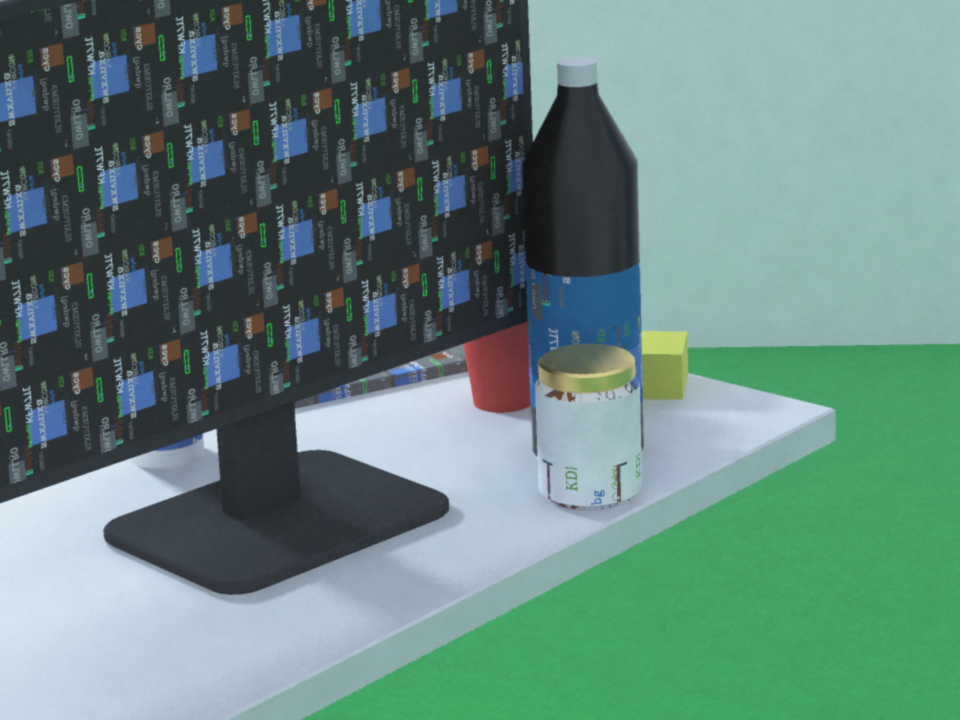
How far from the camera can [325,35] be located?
2.00 meters

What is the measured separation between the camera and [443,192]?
211.0 cm

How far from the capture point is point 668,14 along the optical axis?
16.167ft

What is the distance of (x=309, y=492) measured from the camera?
2.10 metres

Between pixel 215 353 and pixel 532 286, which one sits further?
pixel 532 286

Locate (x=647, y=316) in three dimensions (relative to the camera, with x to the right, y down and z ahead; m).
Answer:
(0.308, -0.080, 5.120)

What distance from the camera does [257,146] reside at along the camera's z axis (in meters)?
1.98

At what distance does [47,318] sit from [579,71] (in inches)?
18.00

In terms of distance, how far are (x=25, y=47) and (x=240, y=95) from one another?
18.6cm

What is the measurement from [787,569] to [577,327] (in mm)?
2123

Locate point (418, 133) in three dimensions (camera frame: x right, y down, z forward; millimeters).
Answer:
(-46, -169, 2079)

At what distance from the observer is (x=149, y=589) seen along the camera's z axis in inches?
77.65

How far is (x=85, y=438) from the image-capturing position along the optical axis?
1927 mm

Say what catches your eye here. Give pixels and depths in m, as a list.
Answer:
- jar (588, 426): 2.048 m

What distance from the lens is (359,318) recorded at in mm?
2079

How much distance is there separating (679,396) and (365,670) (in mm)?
512

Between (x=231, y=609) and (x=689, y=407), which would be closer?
(x=231, y=609)

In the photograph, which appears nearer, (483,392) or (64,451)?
(64,451)
